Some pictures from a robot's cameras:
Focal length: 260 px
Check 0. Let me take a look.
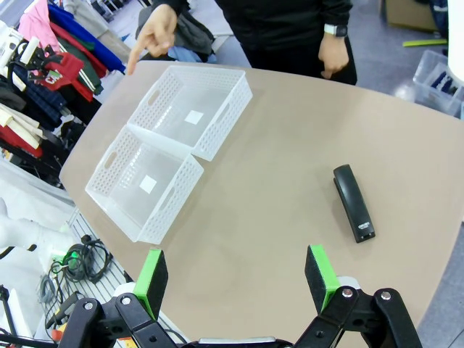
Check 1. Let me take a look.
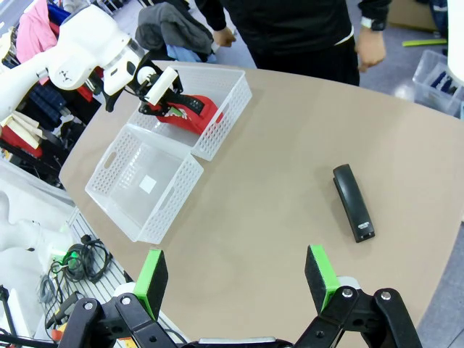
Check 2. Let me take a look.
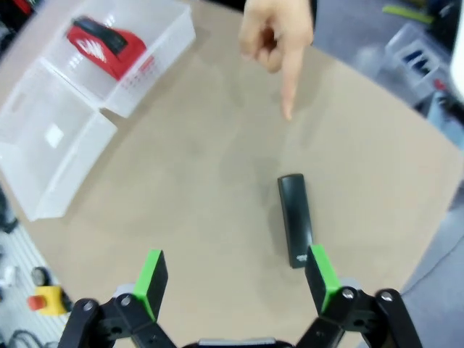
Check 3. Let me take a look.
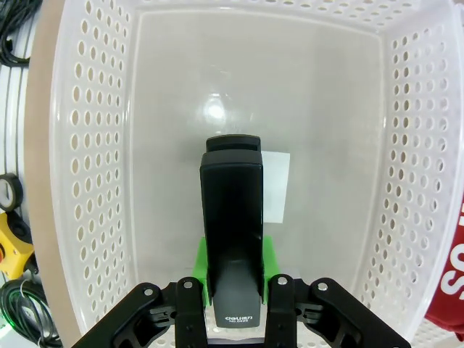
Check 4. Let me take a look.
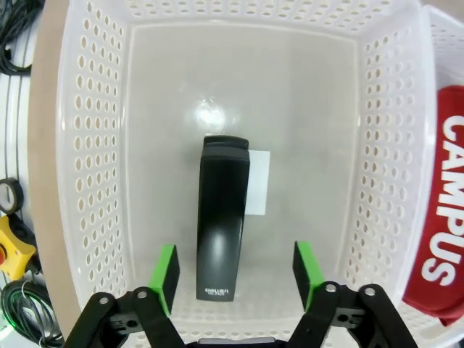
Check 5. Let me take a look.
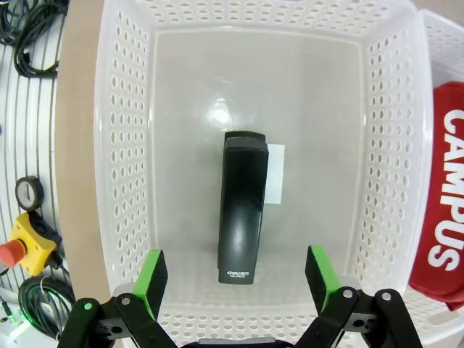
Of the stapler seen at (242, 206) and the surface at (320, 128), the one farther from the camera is the surface at (320, 128).
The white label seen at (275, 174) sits 21.9 centimeters from the camera.
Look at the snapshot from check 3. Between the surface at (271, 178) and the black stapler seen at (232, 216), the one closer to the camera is the black stapler seen at (232, 216).
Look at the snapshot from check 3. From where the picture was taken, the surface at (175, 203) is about 18.3 centimeters away.
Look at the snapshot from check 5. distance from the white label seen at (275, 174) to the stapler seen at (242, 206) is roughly 5.9 centimeters
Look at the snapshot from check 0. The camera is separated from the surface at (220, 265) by 46.2 centimeters.
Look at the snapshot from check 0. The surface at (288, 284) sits 39.4 centimeters from the camera.
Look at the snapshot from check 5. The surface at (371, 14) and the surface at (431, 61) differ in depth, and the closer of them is the surface at (371, 14).
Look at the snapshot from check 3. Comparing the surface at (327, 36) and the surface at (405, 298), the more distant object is the surface at (327, 36).
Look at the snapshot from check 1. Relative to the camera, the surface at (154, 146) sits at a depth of 68.3 centimeters.
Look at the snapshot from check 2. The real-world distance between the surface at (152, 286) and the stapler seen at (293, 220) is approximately 21.8 centimeters.
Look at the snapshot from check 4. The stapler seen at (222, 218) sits 15.4 centimeters from the camera.
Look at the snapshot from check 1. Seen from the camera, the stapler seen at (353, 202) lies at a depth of 36.5 centimeters.
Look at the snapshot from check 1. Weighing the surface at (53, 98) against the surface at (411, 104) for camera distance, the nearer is the surface at (411, 104).
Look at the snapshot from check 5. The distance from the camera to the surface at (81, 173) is 22.1 centimeters.
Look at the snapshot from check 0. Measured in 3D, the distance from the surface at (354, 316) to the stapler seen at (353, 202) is 31.2 centimeters.
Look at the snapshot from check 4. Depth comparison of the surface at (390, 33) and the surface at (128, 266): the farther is the surface at (128, 266).
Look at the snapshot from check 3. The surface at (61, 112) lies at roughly 10.3 centimeters from the camera.
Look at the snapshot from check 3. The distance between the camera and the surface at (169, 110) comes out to 17.1 centimeters.
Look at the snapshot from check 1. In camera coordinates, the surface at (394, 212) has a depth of 36.3 centimeters.
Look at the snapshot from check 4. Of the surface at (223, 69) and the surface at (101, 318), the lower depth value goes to the surface at (101, 318).
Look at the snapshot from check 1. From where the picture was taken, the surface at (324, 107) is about 50.2 centimeters away.
